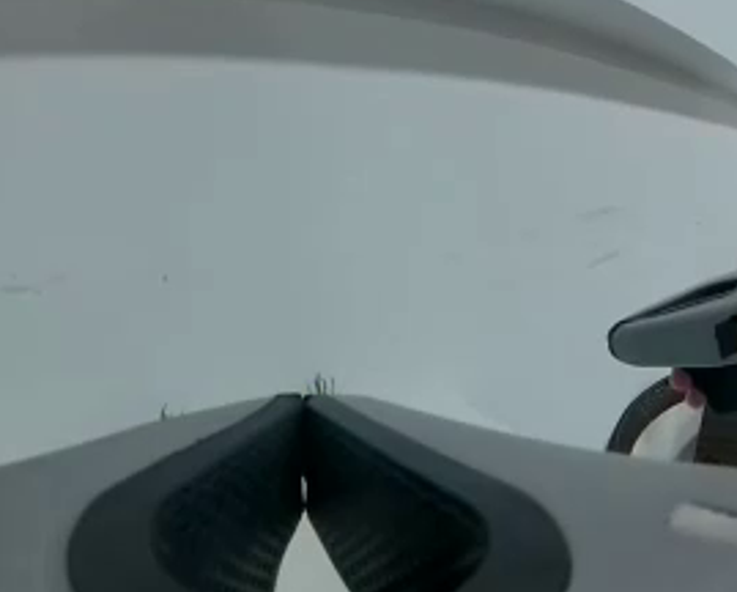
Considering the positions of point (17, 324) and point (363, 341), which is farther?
point (363, 341)

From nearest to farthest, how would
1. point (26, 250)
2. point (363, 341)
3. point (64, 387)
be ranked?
point (26, 250) < point (64, 387) < point (363, 341)

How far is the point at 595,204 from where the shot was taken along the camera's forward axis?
35.16 inches

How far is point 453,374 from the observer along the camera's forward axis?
72.8 centimetres

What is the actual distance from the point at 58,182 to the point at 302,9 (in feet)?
1.393

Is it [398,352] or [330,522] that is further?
[398,352]

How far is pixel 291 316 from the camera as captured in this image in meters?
0.569

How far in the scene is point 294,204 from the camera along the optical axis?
0.548m

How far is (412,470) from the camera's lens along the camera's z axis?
0.082 metres

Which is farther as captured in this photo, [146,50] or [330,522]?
[146,50]

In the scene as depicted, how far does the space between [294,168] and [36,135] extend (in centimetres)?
34.1

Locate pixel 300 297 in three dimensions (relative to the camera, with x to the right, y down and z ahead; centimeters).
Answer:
(-9.4, 0.3, 57.1)

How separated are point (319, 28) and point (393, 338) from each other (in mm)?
488

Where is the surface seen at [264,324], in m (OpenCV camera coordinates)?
(-0.138, 0.041, 0.552)

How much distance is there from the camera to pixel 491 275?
0.745 metres

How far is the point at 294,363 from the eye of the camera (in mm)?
581

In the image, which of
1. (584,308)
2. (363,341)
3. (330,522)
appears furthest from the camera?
(584,308)

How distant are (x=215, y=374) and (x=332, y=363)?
0.553ft

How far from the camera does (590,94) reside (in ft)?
2.828

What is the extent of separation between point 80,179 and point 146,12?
243mm

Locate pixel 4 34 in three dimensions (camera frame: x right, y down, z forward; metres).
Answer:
(-0.450, -0.306, 0.321)

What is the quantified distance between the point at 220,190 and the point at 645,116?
1.158 metres

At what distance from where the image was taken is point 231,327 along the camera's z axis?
0.531 meters
